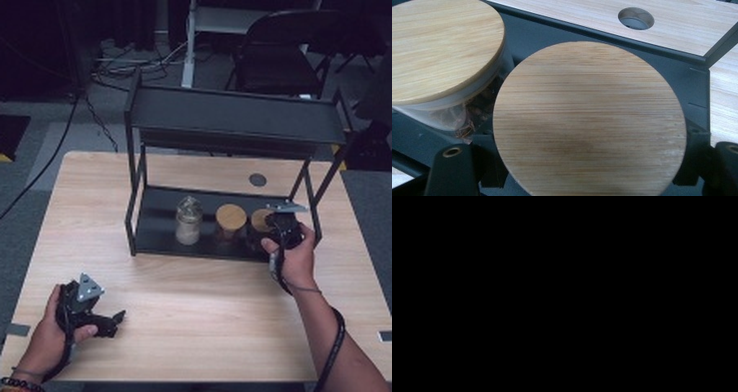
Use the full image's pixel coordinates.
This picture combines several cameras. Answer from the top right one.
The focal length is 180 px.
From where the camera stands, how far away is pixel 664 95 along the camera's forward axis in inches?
2.42

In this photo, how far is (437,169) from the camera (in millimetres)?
57

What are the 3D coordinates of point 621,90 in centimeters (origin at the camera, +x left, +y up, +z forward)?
(-2.0, 0.2, 6.2)

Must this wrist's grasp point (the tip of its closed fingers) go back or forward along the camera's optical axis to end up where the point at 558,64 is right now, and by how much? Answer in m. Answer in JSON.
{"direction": "back", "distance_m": 0.045}

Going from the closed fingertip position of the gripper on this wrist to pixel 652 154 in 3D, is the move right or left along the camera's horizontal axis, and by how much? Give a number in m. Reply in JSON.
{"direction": "right", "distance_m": 0.017}

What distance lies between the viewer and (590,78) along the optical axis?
64 mm

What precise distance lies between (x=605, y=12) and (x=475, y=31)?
0.217 meters

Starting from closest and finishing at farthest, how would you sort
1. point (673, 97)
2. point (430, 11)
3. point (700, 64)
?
point (673, 97)
point (430, 11)
point (700, 64)

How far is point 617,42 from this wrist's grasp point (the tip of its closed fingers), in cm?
12.4

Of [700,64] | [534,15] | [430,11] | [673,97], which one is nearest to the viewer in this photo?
[673,97]

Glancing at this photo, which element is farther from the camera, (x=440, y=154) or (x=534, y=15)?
(x=534, y=15)

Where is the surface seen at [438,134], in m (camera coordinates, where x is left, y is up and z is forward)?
(0.103, -0.030, 0.144)

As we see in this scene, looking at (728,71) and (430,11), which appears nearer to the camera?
(430,11)

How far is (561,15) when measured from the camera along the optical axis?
248 mm

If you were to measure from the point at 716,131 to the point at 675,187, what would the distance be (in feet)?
0.281

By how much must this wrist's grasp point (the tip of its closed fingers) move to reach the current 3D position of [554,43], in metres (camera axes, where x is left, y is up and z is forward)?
(0.021, 0.069, 0.091)

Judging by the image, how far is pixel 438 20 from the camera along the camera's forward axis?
86 mm

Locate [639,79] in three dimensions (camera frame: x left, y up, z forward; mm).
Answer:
(-27, 7, 65)

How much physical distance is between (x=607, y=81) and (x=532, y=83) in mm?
27

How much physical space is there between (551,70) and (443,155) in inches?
1.98

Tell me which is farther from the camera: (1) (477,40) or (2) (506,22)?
(2) (506,22)

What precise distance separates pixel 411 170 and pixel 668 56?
248 mm

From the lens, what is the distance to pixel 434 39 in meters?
0.079

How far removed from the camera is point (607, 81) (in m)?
0.064

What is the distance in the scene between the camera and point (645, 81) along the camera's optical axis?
0.211 feet

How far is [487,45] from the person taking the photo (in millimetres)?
78

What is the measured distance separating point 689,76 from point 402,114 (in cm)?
27.0
